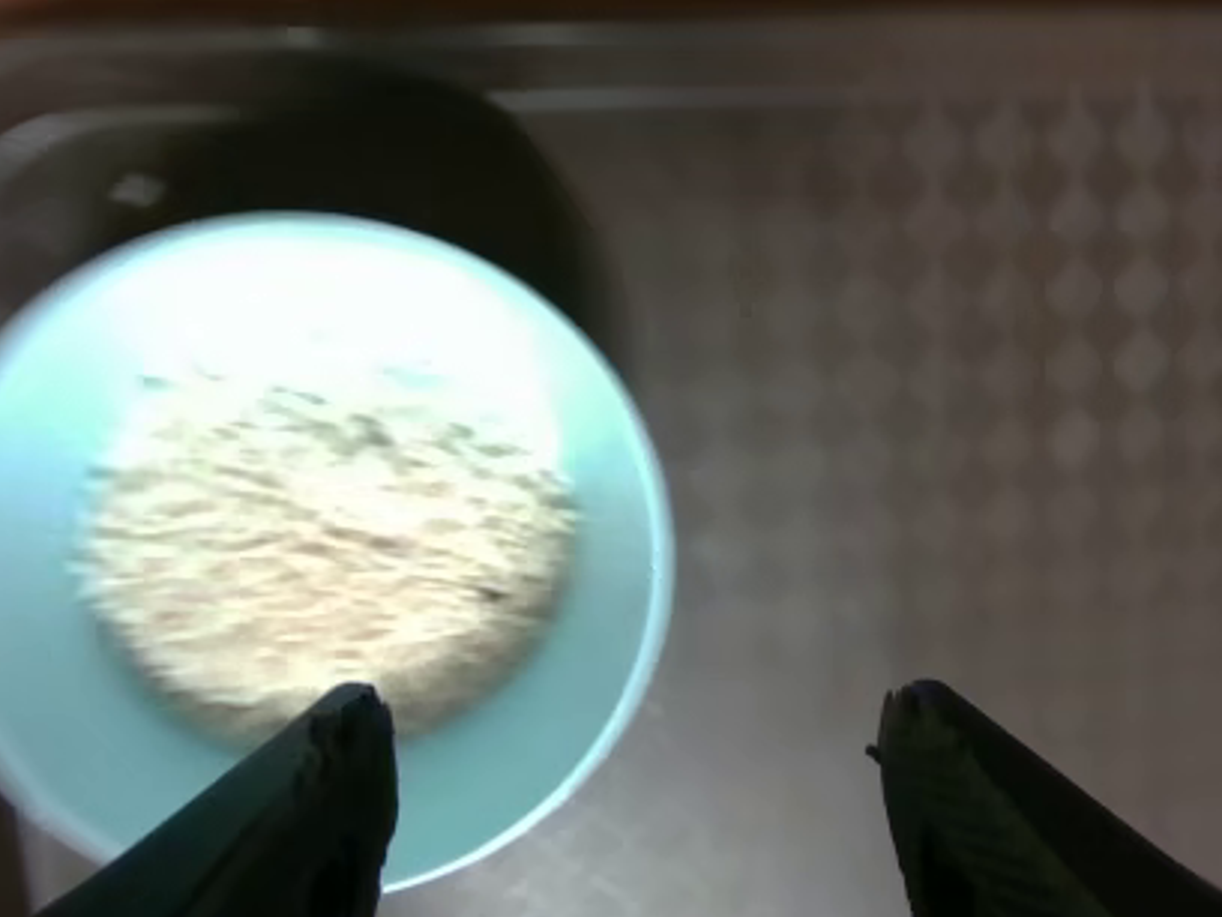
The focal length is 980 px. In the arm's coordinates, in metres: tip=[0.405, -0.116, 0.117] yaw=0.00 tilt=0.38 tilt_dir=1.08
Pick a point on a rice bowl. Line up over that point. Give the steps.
Rice bowl: pixel (277, 537)
Spot straight below the gripper: (524, 480)
Gap right in the picture ≈ -0.050 m
Gap up in the picture ≈ -0.009 m
Picture right, in the arm's axes = (cos(yaw), sin(yaw)) = (cos(0.00), sin(0.00)) = (1.000, 0.000)
Picture up, in the arm's axes = (-sin(yaw), cos(yaw)) = (0.000, 1.000)
Move = gap right × picture right + gap up × picture up = -0.050 × (1.000, 0.000) + (-0.009) × (0.000, 1.000) = (-0.050, -0.009) m
New position = tip + move = (0.405, -0.116) + (-0.050, -0.009) = (0.355, -0.125) m
Length of the move = √((-0.050)² + (-0.009)²) = 0.051 m
Already lined up (within 0.02 m)? 0.051 ≥ 0.02, so no
